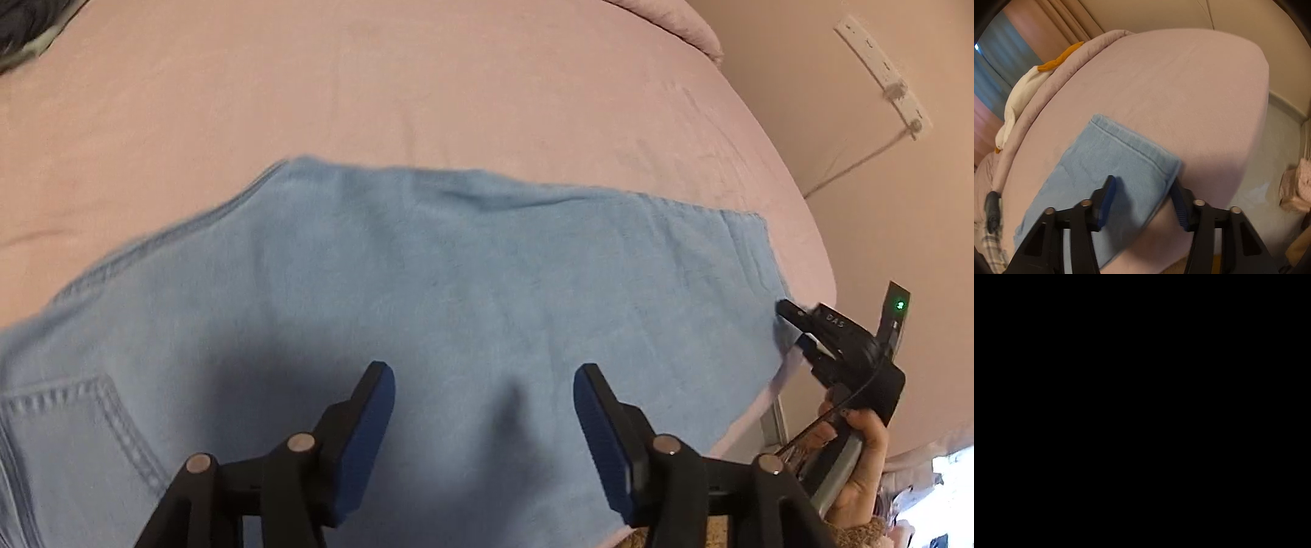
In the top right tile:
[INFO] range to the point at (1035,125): 40.6 cm
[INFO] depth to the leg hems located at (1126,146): 14.1 cm
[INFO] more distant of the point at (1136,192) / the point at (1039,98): The point at (1039,98)
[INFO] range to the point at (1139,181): 11.5 cm
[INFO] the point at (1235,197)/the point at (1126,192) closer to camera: The point at (1235,197)
